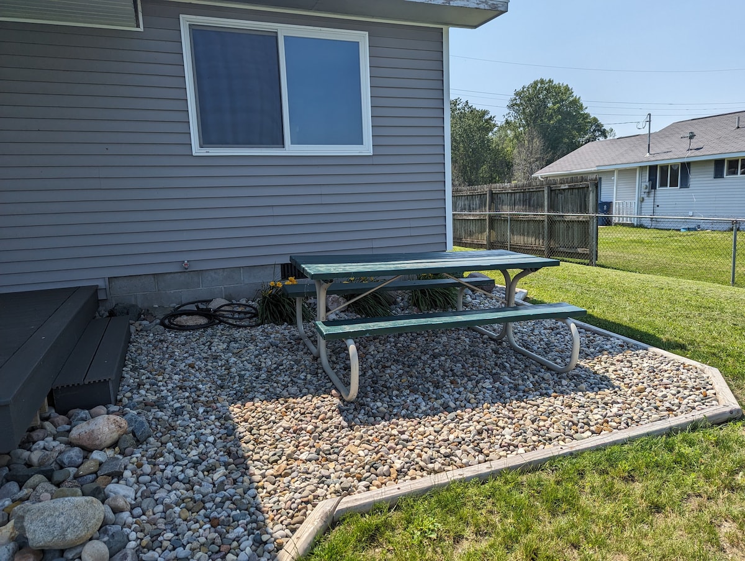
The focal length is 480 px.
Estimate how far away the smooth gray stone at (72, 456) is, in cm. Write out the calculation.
Opposite edges: (56, 458), (84, 458)
Real size ≈ 12.8 cm
Size in pixels = 84 - 56 = 28 px
Distance from the camera = focal length · real size / size in pixels = 480 · 12.8 / 28 = 219.4 cm
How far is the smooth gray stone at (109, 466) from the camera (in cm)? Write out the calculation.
Opposite edges: (99, 468), (124, 468)
Real size ≈ 11.6 cm
Size in pixels = 124 - 99 = 25 px
Distance from the camera = focal length · real size / size in pixels = 480 · 11.6 / 25 = 222.7 cm
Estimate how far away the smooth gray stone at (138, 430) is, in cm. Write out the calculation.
Opposite edges: (129, 413), (147, 438)
Real size ≈ 16.8 cm
Size in pixels = √((147 - 129)² + (438 - 413)²) = 31 px
Distance from the camera = focal length · real size / size in pixels = 480 · 16.8 / 31 = 260.1 cm
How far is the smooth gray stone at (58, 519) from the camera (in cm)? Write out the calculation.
Opposite edges: (24, 529), (104, 516)
Real size ≈ 29.4 cm
Size in pixels = √((104 - 24)² + (529 - 516)²) = 81 px
Distance from the camera = focal length · real size / size in pixels = 480 · 29.4 / 81 = 174.2 cm
